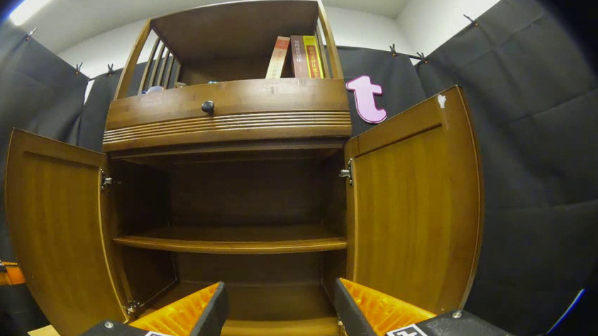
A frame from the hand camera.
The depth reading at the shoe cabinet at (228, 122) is 0.435 m.
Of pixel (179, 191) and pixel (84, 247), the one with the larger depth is pixel (179, 191).
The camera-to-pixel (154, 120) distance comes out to 0.406 m.
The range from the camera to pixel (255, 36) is 0.776 m.
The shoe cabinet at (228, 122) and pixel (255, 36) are 0.616 m apart.
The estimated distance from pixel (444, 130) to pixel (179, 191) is 0.868 m.
